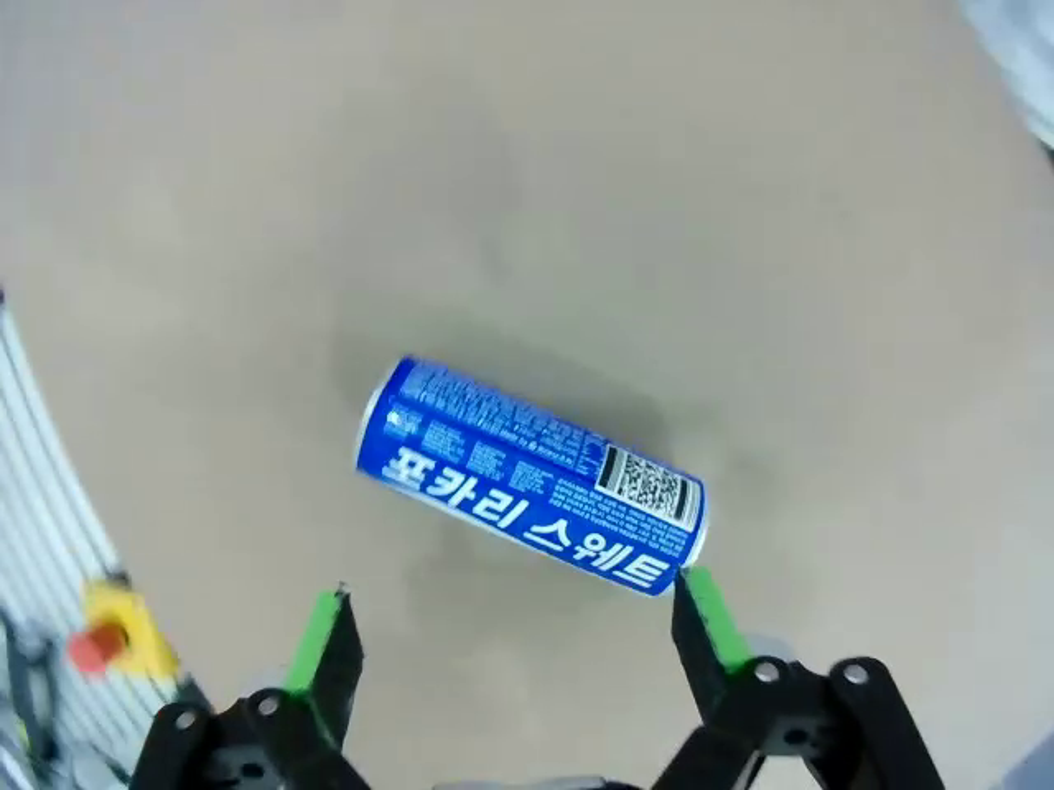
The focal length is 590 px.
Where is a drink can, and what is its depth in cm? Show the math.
Position in the image: (532, 497)
Opposite edges: (367, 405), (700, 549)
Size in pixels = sqrt((700 - 367)^2 + (549 - 405)^2) = 363 px
Physical size ≈ 12.9 cm
Depth = focal length * physical size / size in pixels = 590 * 12.9 / 363 = 21.0 cm
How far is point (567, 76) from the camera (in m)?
0.244
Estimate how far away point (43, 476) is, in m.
0.398
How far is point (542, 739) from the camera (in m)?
0.269
